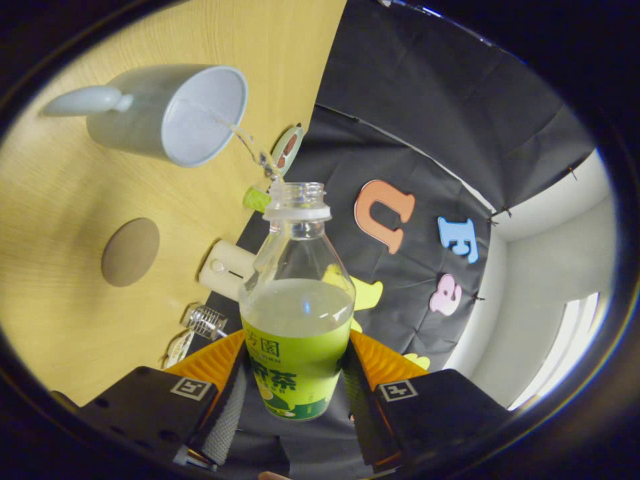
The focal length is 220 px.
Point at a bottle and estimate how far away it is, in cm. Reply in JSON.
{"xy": [296, 294], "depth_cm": 9.5}
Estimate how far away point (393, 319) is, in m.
0.809
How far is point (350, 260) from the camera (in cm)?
79.7
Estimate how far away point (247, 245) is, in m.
0.733
